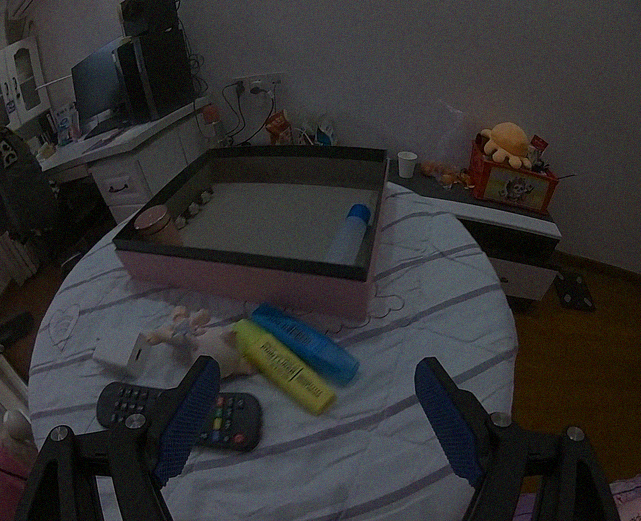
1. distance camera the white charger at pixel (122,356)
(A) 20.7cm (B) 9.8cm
A
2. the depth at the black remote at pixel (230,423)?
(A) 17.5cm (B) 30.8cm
A
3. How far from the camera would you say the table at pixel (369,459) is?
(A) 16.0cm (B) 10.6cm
A
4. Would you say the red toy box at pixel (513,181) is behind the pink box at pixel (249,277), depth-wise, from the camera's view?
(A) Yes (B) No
A
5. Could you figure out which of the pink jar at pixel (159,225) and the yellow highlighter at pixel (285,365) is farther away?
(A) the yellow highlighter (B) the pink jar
B
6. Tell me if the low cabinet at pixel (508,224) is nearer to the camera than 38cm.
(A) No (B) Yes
A
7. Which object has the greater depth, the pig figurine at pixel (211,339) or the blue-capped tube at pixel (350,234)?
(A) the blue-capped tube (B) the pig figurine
A
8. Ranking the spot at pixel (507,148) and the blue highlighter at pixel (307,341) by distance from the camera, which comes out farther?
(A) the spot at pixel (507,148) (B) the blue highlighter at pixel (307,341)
A
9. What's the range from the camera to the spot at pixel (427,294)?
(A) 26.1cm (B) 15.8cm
A
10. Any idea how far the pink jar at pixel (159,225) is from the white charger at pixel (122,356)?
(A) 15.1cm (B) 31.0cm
A
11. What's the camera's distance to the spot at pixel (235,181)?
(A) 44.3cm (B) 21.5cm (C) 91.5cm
A
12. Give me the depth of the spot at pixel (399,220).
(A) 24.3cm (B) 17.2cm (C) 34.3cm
C
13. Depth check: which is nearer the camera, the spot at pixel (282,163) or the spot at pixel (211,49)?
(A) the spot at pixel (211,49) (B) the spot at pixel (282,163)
B
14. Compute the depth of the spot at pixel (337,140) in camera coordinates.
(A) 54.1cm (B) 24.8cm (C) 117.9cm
C
